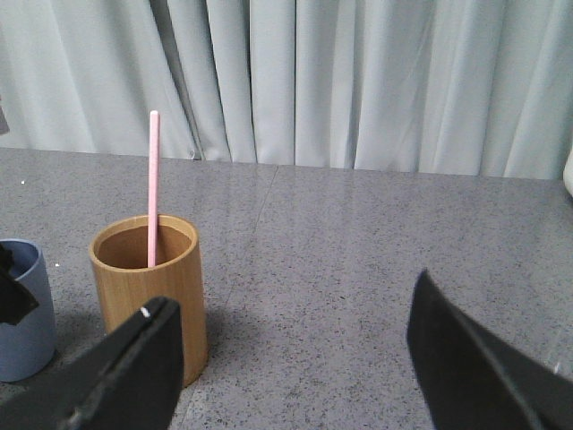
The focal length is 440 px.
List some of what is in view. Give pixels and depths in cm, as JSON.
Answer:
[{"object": "chopstick", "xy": [153, 187], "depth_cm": 36.3}]

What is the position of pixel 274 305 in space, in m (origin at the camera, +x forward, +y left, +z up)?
(0.474, 0.010, -0.108)

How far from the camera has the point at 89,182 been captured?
739mm

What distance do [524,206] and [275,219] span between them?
14.99 inches

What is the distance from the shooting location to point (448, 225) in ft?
2.05

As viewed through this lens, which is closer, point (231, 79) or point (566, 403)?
point (566, 403)

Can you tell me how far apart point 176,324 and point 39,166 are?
805 millimetres

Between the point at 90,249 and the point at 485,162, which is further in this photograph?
the point at 485,162

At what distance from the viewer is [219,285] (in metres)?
0.50

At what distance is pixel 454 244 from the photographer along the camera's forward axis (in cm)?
58.2

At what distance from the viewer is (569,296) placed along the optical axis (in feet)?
1.60

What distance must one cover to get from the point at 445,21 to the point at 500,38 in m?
0.09

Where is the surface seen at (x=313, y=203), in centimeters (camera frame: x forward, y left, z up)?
(67.8, -4.7, 0.1)

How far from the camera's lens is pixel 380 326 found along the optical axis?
446mm

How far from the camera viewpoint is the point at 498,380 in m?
0.07

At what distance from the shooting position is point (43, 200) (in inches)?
26.88

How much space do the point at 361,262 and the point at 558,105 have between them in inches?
17.13

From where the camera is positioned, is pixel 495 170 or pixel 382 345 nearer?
pixel 382 345
